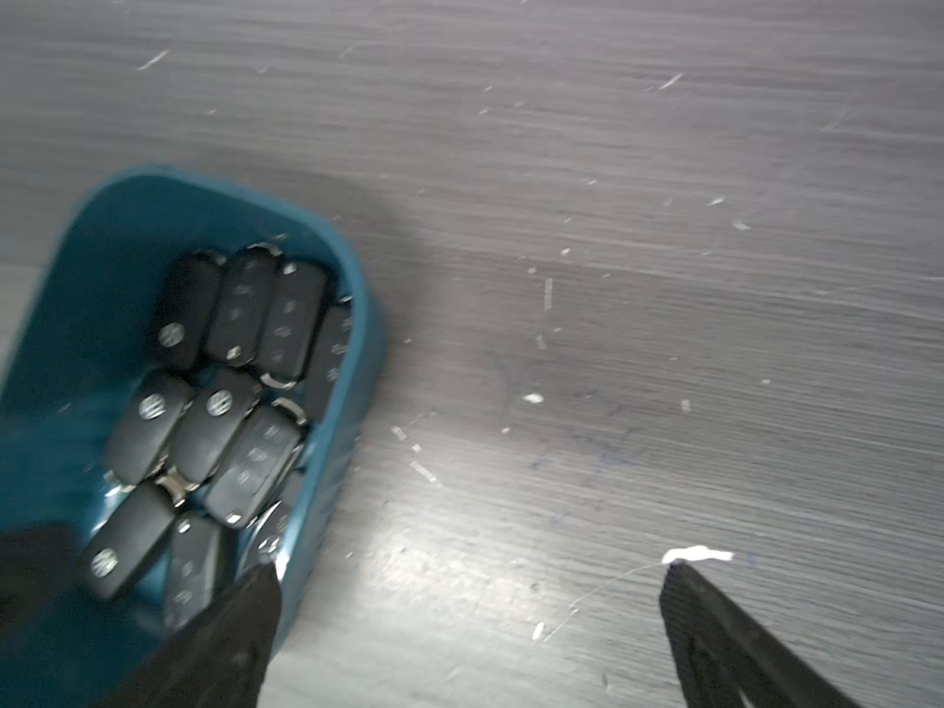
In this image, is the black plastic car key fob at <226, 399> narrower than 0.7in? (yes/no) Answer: No
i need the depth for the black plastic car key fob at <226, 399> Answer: Approximately 8.7in
